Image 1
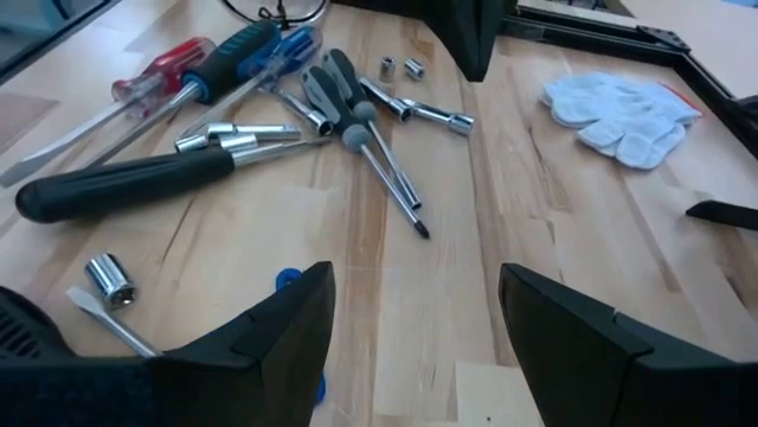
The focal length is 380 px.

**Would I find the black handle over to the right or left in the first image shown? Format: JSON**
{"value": "left"}

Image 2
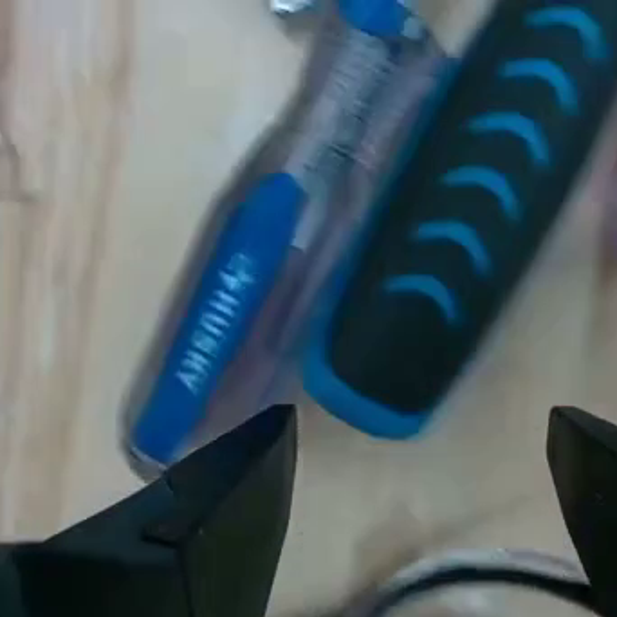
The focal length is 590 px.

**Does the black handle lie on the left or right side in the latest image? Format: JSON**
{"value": "right"}

